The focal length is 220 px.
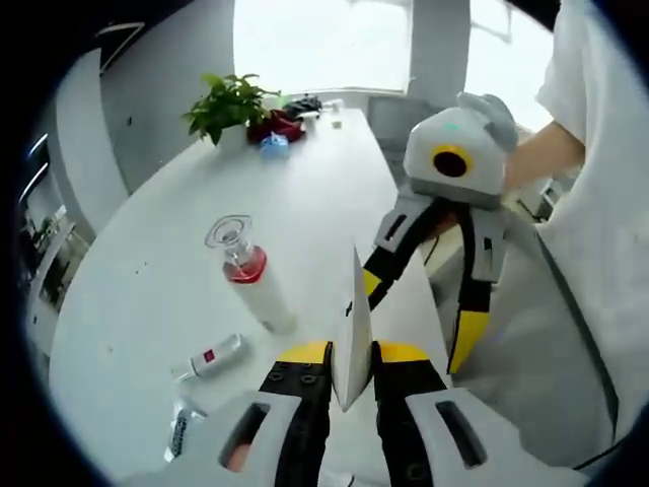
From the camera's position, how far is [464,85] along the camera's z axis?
4.742 ft

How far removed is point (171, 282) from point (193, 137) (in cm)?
238.1

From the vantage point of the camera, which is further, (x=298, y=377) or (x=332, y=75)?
(x=332, y=75)

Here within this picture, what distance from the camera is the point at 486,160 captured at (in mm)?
101

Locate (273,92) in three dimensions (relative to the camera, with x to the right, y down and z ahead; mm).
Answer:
(-322, -701, 727)

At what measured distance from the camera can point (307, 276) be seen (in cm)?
32.7

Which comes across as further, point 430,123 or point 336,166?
point 336,166

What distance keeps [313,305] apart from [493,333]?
9.95 inches

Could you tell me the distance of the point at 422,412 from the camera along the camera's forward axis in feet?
0.157

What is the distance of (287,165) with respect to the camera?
0.617 metres

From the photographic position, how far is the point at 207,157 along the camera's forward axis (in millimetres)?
763

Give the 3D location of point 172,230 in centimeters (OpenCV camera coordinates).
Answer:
(-43.6, -4.9, 41.1)

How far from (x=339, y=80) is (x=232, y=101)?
151.2 centimetres

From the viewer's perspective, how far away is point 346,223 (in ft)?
1.367

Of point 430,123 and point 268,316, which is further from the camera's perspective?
point 268,316

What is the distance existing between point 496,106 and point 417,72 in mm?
2136

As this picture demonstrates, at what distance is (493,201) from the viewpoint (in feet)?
0.414
